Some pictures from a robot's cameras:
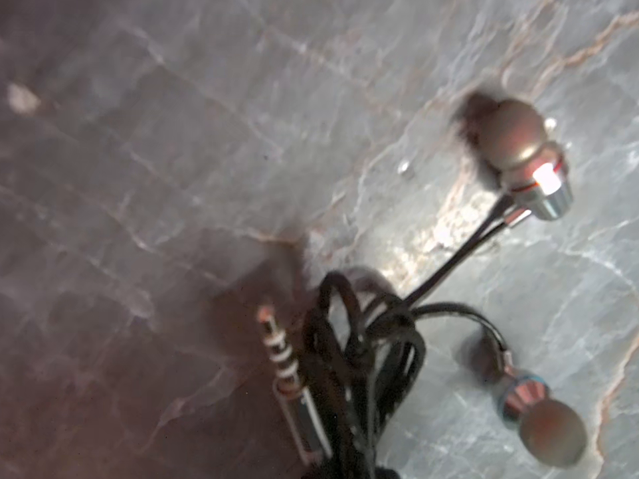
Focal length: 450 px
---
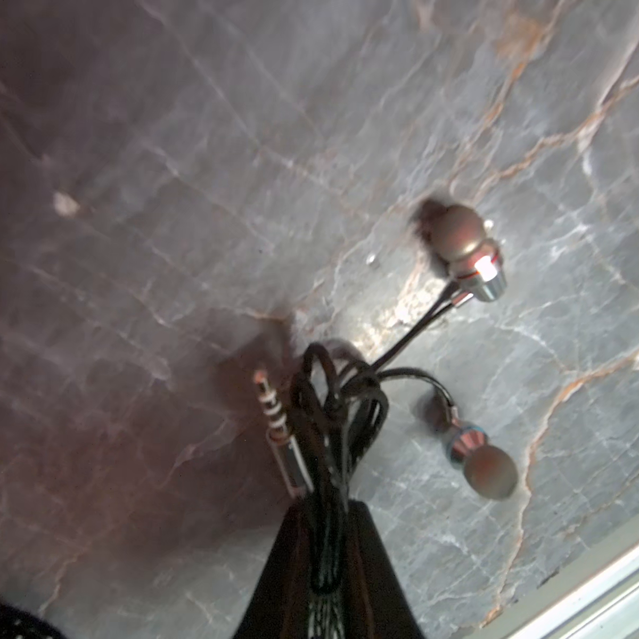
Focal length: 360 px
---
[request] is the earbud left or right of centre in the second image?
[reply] right
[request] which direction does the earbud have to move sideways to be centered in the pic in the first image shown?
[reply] left
